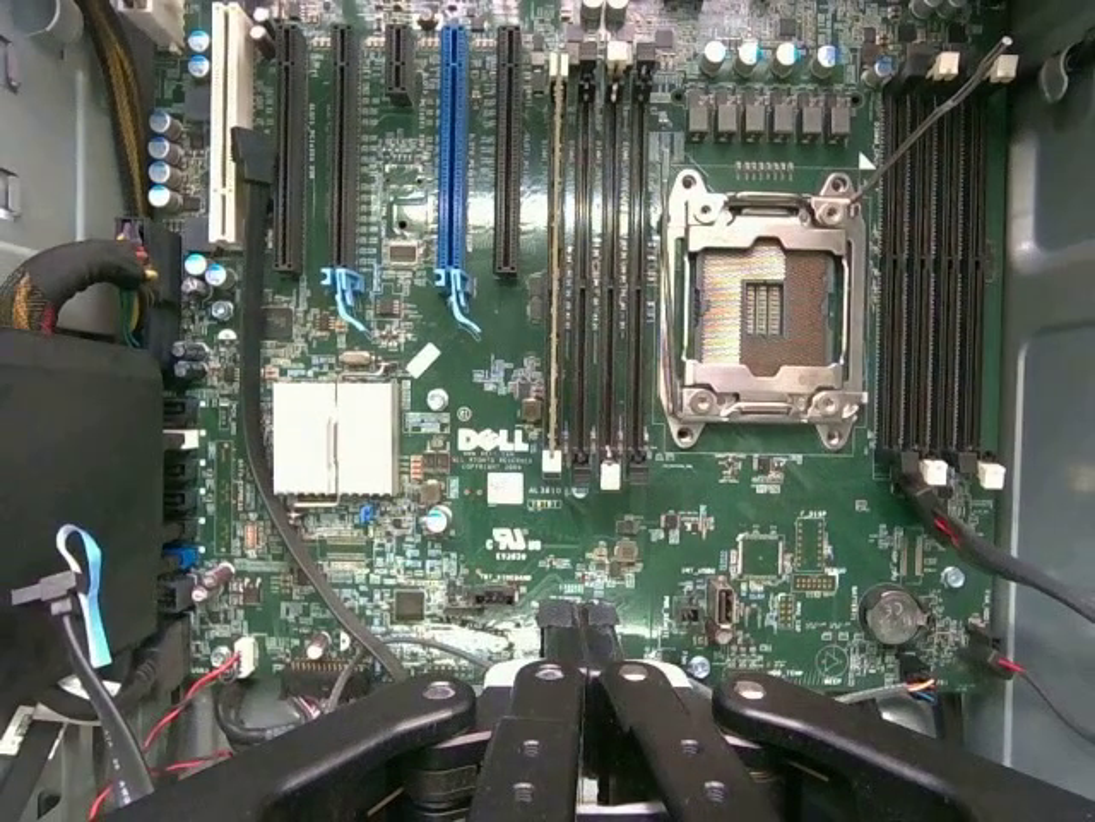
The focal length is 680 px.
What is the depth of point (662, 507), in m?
0.254
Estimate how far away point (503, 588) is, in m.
0.254
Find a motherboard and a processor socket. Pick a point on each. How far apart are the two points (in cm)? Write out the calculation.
Motherboard: pixel (603, 346), depth ≈ 24.8 cm
Processor socket: pixel (762, 291), depth ≈ 25.0 cm
Difference across the image ≈ 6.3 cm
Depth difference = 25.0 − 24.8 = 0.2 cm
Total distance = √(difference across the image² + depth difference²) = √(6.3² + 0.2²) = 6.3 cm
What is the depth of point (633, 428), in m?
0.250
